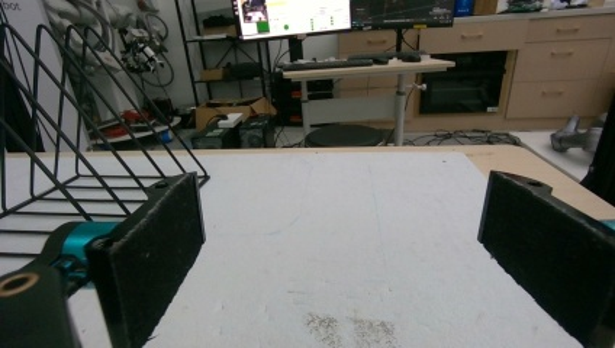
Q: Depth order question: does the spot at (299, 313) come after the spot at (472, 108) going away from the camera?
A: No
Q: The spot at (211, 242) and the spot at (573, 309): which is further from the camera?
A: That would be the spot at (211, 242).
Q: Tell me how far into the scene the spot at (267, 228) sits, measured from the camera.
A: 0.282 m from the camera.
